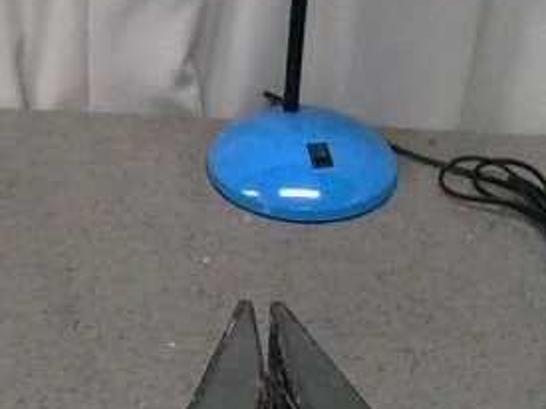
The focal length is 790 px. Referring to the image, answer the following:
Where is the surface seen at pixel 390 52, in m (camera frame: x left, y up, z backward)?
(-0.091, 0.120, -0.629)

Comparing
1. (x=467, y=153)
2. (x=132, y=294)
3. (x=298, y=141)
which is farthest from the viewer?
(x=467, y=153)

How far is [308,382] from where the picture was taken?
86mm

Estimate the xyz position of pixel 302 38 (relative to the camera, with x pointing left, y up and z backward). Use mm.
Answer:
(-21, 122, -580)

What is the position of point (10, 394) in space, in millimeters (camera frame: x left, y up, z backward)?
(136, -99, -406)

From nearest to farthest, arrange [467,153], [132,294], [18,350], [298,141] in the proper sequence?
[18,350] → [132,294] → [298,141] → [467,153]

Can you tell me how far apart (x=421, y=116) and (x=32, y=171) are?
31.6 cm

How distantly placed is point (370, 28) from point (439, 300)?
231mm

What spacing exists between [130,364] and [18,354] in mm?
62

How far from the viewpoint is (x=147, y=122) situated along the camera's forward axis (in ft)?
2.128

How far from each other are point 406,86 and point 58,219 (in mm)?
297

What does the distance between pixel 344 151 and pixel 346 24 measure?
10.8 centimetres

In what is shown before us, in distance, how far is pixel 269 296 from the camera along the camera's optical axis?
482mm

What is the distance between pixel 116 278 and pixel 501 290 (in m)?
0.234

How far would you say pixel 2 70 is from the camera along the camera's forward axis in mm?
656

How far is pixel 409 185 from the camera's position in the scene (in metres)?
0.593

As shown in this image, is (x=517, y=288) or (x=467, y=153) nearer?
(x=517, y=288)

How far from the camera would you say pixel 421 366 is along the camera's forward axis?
44.7 cm

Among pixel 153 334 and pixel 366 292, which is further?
pixel 366 292

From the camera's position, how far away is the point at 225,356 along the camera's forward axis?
88 millimetres

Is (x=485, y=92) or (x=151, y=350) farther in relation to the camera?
(x=485, y=92)

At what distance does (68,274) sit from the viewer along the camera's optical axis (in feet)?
1.591

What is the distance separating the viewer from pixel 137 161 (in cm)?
59.7
